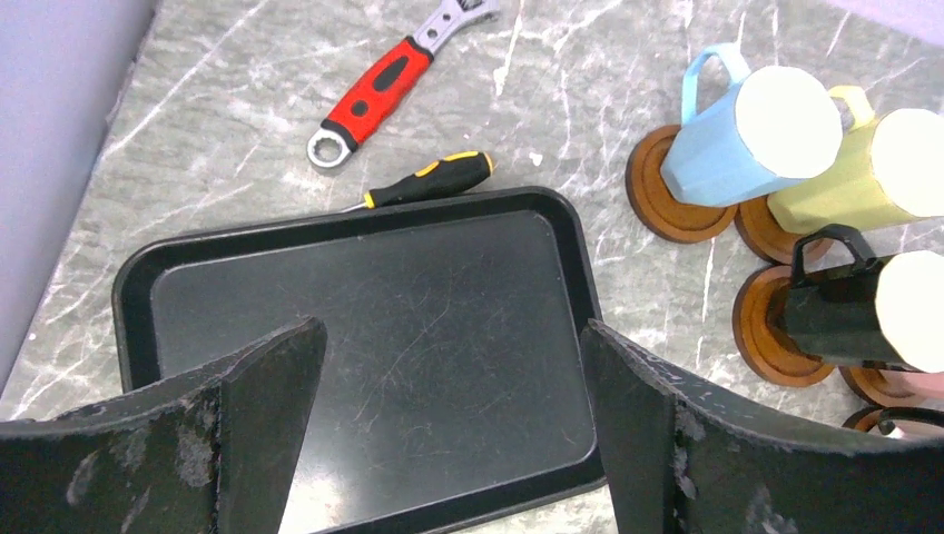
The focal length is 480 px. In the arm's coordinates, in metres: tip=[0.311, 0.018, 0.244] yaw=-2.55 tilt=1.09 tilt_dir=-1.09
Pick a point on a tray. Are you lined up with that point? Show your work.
Tray: pixel (366, 289)
Going straight down, the gripper lands at: (402, 348)
Offset right in the image ≈ -0.030 m
Offset up in the image ≈ 0.045 m
Image right, in the arm's axes = (cos(yaw), sin(yaw)) = (cos(-2.55), sin(-2.55)) = (-0.830, -0.558)
Image up, in the arm's axes = (-sin(yaw), cos(yaw)) = (0.558, -0.830)
Move = offset right × image right + offset up × image up = -0.030 × (-0.830, -0.558) + 0.045 × (0.558, -0.830) = (0.050, -0.021) m
New position = tip + move = (0.311, 0.018) + (0.050, -0.021) = (0.361, -0.003) m
Length of the move = √(0.050² + (-0.021)²) = 0.054 m
Lined up (within 0.02 m)? 0.054 ≥ 0.02, so no
